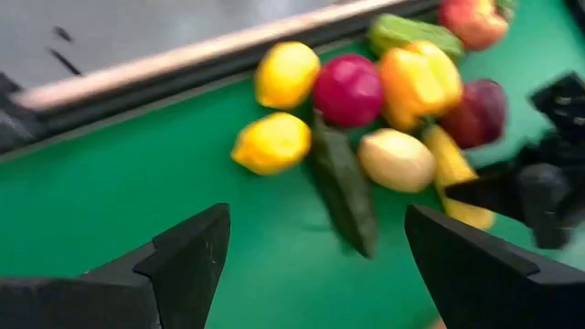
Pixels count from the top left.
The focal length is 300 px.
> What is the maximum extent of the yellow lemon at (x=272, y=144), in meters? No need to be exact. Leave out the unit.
0.07
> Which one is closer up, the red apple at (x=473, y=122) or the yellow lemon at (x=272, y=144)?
yellow lemon
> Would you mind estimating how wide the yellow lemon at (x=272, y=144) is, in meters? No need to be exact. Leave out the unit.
0.05
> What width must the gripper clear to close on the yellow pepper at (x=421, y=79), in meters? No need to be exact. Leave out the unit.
0.07
